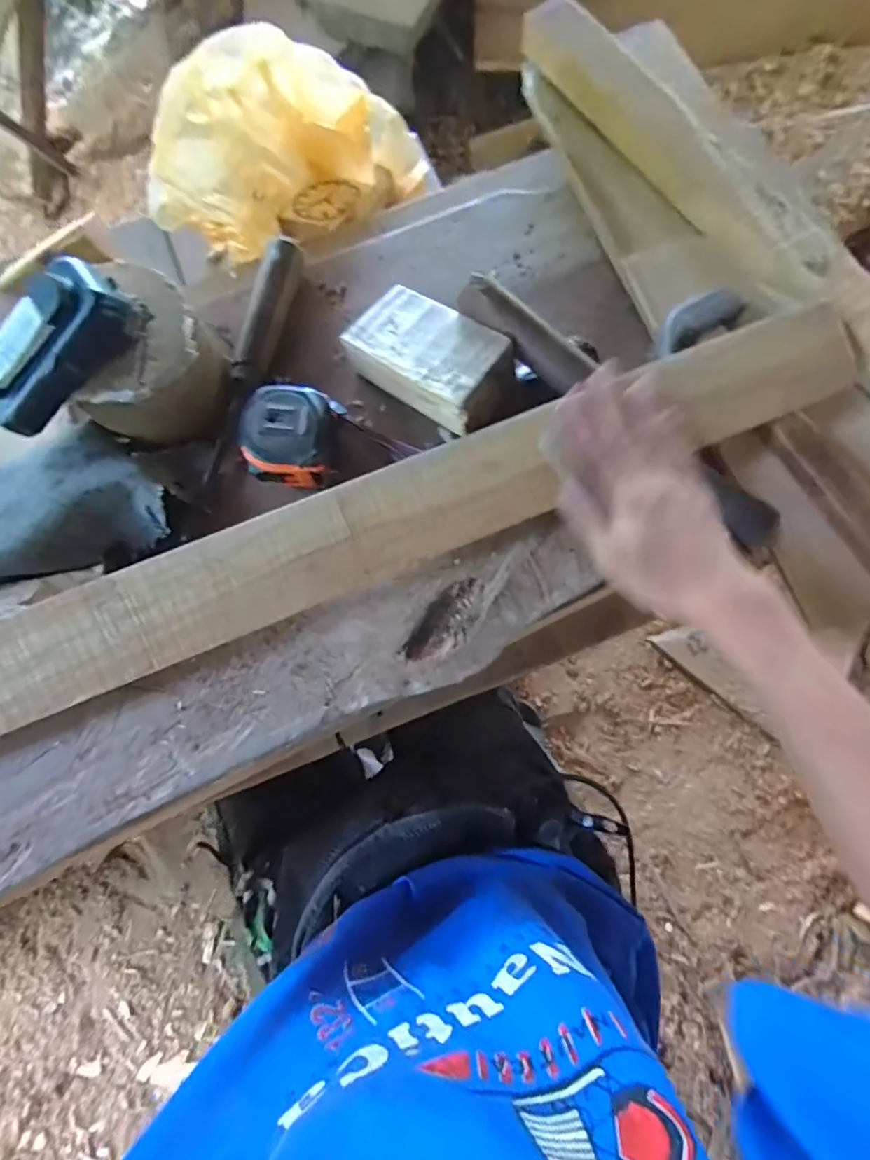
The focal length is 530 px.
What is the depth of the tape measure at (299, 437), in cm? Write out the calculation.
Opposite edges: (241, 414), (346, 414)
Actual size: about 7.3 cm
Apparent size = 346 - 241 = 105 px
Depth = focal length * actual size / apparent size = 530 * 7.3 / 105 = 36.8 cm
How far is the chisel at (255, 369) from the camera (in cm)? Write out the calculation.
Opposite edges: (290, 238), (201, 504)
Actual size: about 20.4 cm
Apparent size = sqrt((290 - 201)^2 + (504 - 238)^2) = 280 px
Depth = focal length * actual size / apparent size = 530 * 20.4 / 280 = 38.6 cm
